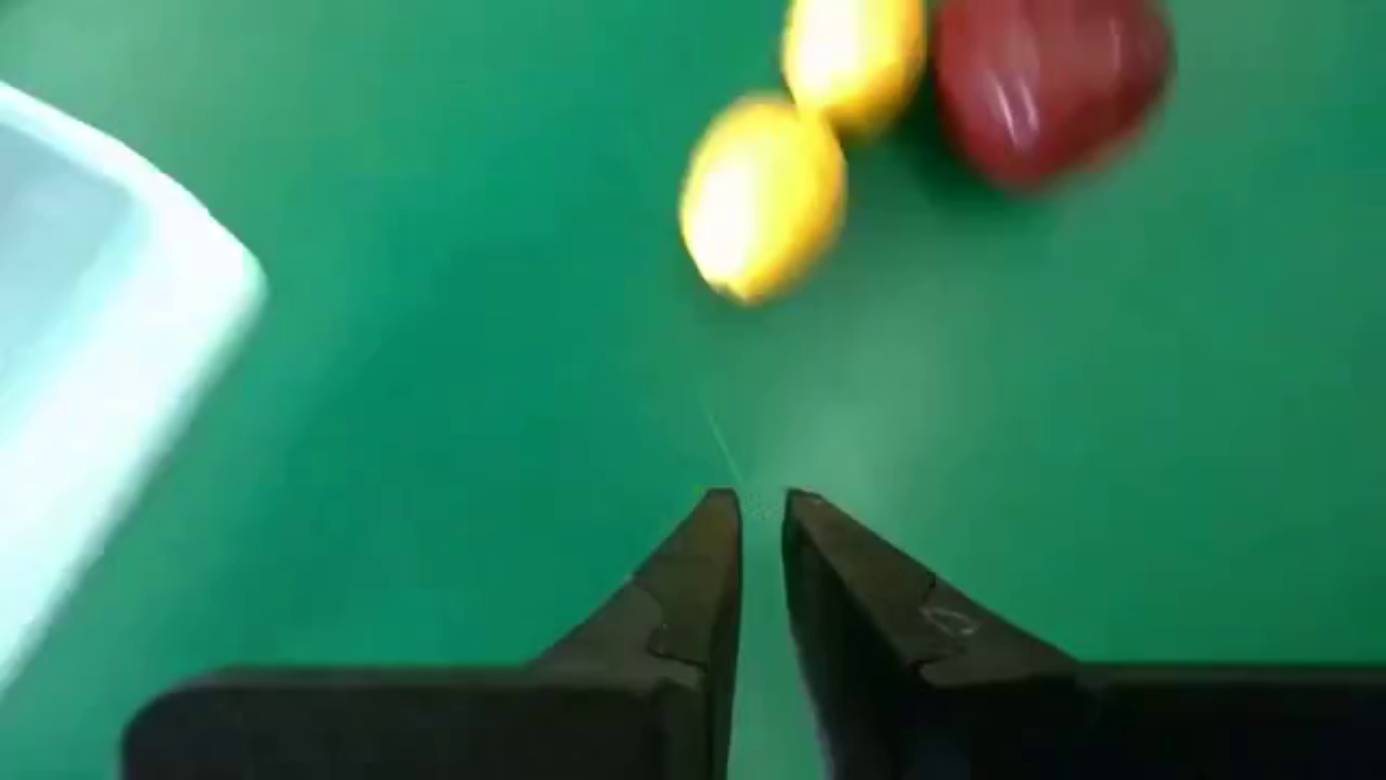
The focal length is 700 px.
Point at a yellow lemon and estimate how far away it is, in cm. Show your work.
Location: (763, 202)
Edge pixels: (716, 289), (804, 113)
Span in pixels = sqrt((804 - 716)**2 + (289 - 113)**2) = 197 px
Physical span ~ 6.5 cm
Depth = focal length * physical span / span in pixels = 700 * 6.5 / 197 = 23.1 cm
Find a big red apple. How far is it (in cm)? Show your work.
Location: (1055, 66)
Edge pixels: (938, 95), (1159, 95)
Span in pixels = 1159 - 938 = 221 px
Physical span ~ 7.3 cm
Depth = focal length * physical span / span in pixels = 700 * 7.3 / 221 = 23.1 cm
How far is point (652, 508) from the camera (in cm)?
26.0
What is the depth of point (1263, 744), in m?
0.04
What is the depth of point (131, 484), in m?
0.25
